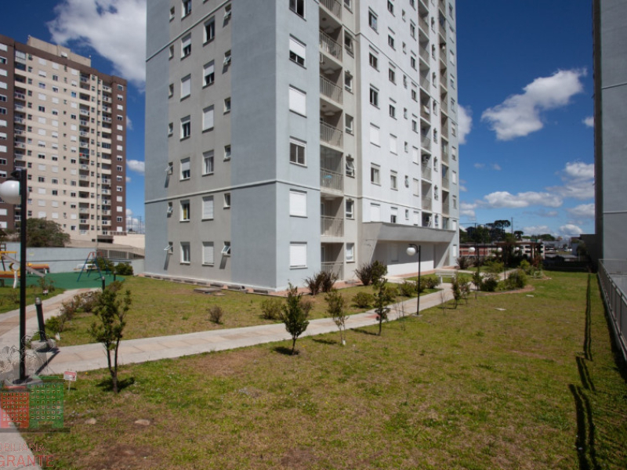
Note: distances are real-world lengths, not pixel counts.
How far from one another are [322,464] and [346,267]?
1985 cm

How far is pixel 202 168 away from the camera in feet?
74.0

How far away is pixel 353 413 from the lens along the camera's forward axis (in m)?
5.13

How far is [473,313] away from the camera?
14.4 m

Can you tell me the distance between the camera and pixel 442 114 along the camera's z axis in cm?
4130

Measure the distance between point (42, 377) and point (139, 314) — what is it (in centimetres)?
629

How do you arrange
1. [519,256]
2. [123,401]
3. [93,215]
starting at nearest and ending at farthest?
1. [123,401]
2. [519,256]
3. [93,215]

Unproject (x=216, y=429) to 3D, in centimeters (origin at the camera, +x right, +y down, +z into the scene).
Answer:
(-124, 249, 449)

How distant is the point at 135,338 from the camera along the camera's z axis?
29.0ft

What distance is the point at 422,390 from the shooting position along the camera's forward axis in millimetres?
6117

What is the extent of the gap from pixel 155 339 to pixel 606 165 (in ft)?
109

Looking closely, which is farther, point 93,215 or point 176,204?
point 93,215

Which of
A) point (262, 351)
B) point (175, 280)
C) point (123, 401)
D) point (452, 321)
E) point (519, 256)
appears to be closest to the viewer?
point (123, 401)

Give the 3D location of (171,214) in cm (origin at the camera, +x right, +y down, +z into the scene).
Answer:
(-1021, -150, 2514)

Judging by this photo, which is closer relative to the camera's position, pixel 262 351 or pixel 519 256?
pixel 262 351

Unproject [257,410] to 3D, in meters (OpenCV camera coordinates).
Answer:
(-0.81, 2.54, 5.11)

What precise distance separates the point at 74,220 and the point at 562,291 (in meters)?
81.8

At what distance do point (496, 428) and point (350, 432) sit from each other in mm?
2015

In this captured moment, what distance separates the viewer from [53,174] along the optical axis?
68818 mm

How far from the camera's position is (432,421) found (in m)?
4.98

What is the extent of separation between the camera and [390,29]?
29435mm

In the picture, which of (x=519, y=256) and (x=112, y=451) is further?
(x=519, y=256)

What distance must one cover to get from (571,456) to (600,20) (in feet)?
120
